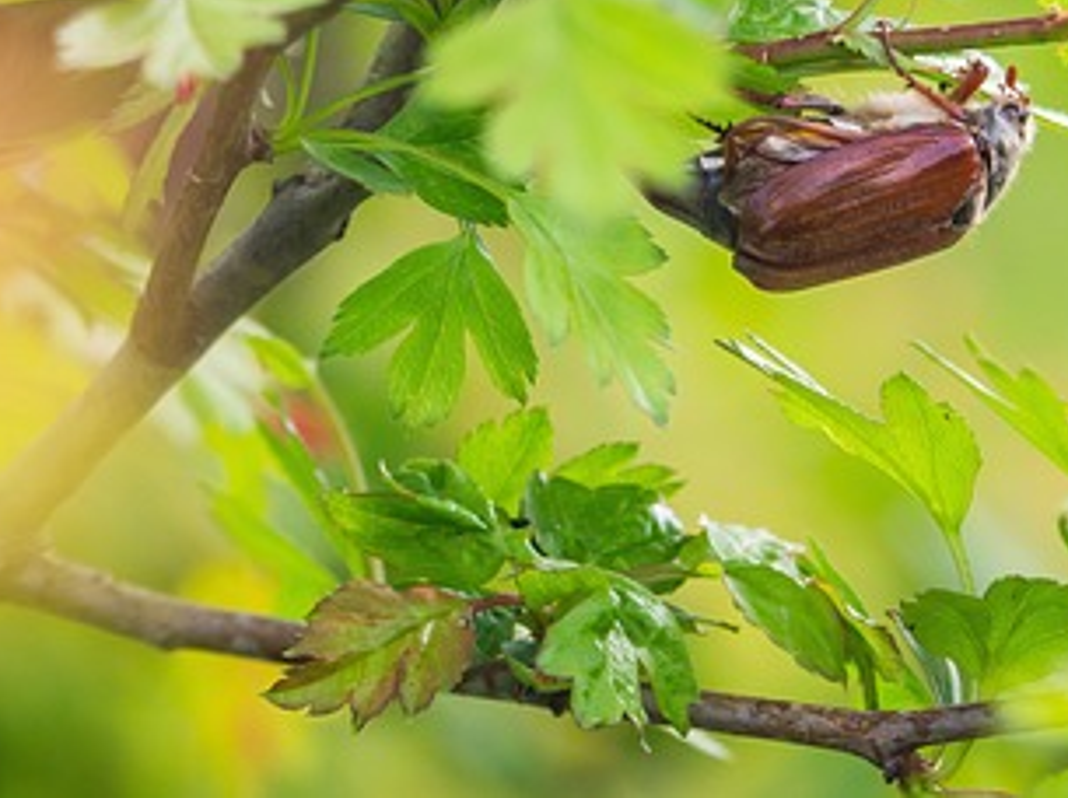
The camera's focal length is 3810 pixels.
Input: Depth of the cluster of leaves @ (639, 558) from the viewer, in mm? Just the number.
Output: 268
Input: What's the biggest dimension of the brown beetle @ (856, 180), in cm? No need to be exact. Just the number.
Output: 3
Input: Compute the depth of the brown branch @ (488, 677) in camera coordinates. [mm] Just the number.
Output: 271
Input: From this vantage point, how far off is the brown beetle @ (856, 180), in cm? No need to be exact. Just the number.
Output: 27
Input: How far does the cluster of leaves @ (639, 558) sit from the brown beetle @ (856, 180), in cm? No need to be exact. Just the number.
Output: 3
